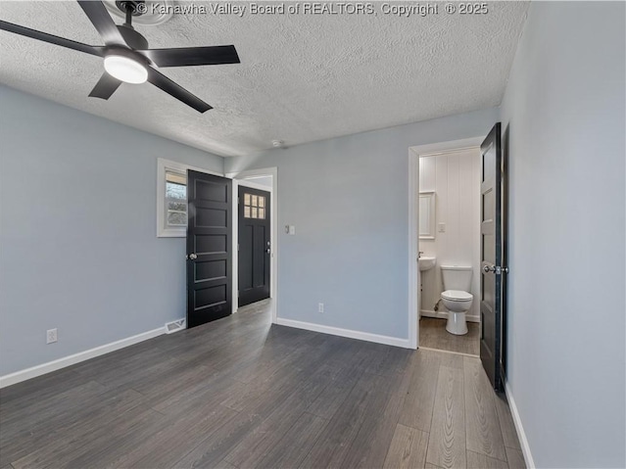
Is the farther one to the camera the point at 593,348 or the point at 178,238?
the point at 178,238

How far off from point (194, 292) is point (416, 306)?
110 inches

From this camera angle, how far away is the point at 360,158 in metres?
3.26

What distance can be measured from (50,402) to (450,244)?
14.9 ft

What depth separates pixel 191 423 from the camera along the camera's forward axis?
1.80m

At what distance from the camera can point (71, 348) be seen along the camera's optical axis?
261cm

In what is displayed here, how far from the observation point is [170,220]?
356 cm

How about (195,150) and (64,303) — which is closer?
(64,303)

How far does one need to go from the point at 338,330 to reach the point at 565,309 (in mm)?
2592

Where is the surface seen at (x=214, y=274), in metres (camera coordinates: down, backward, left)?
(0.58, -3.98, 1.44)

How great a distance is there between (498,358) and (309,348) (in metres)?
1.73

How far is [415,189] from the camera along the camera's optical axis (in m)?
2.98

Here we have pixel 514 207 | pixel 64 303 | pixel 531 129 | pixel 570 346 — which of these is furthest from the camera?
pixel 64 303

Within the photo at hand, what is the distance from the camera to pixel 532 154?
1450 millimetres

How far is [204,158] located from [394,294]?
3.21 m

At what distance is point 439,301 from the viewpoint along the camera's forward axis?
4.05 metres

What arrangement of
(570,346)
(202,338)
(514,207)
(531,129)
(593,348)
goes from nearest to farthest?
(593,348), (570,346), (531,129), (514,207), (202,338)

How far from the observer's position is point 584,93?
865mm

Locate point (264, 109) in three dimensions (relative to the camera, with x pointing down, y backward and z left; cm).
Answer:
(-121, -264, 47)

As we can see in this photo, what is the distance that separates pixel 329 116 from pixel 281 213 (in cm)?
150

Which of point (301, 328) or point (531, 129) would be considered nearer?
point (531, 129)

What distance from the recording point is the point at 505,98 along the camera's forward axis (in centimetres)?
229

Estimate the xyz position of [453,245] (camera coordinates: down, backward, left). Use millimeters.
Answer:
(153, -3983, -2025)
